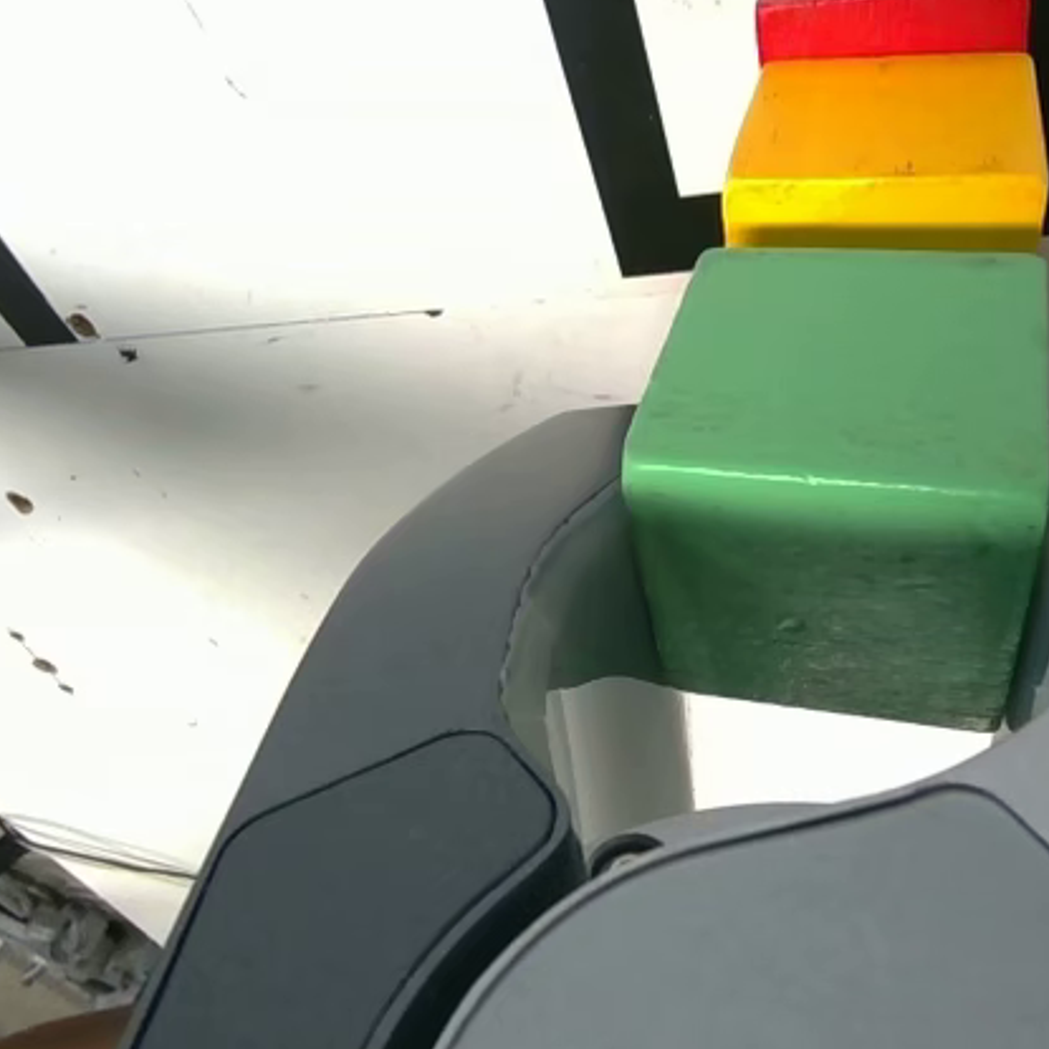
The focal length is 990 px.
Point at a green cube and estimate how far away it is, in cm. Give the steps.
Pixel: (837, 453)
Edges: (622, 477), (1046, 494)
Size in pixels = sqrt((1046 - 622)^2 + (494 - 477)^2) = 424 px
Real size ≈ 4.0 cm
Distance = focal length * real size / size in pixels = 990 * 4.0 / 424 = 9.3 cm
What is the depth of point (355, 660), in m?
0.09
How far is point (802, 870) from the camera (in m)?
0.06
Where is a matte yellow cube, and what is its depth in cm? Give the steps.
Pixel: (916, 150)
Edges: (734, 151), (1045, 151)
Size in pixels = 1045 - 734 = 311 px
Real size ≈ 4.0 cm
Distance = focal length * real size / size in pixels = 990 * 4.0 / 311 = 12.7 cm
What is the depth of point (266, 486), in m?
0.31
